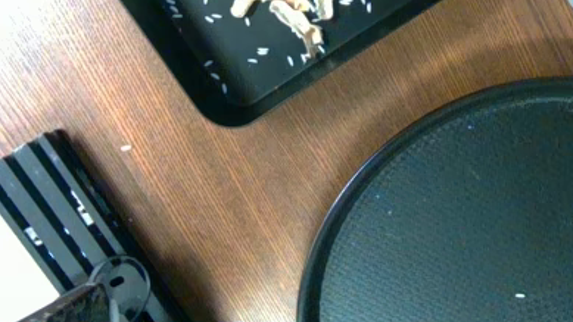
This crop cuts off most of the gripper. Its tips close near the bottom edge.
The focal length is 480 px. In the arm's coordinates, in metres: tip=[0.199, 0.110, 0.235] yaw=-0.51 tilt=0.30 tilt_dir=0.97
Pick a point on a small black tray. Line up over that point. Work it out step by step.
Small black tray: pixel (234, 87)
Where the gripper would land: (338, 129)
Gap right in the picture ≈ -0.071 m
Gap up in the picture ≈ 0.029 m
Picture right, in the arm's axes = (cos(yaw), sin(yaw)) = (cos(-0.51), sin(-0.51)) = (0.873, -0.488)
Picture up, in the arm's axes = (-sin(yaw), cos(yaw)) = (0.488, 0.873)
Move = gap right * picture right + gap up * picture up = -0.071 * (0.873, -0.488) + 0.029 * (0.488, 0.873) = (-0.048, 0.060) m
Target = tip + move = (0.199, 0.110) + (-0.048, 0.060) = (0.151, 0.170) m
Length of the move = sqrt((-0.048)^2 + 0.060^2) = 0.077 m
Lined up before moving (within 0.02 m)? 0.077 >= 0.02, so no
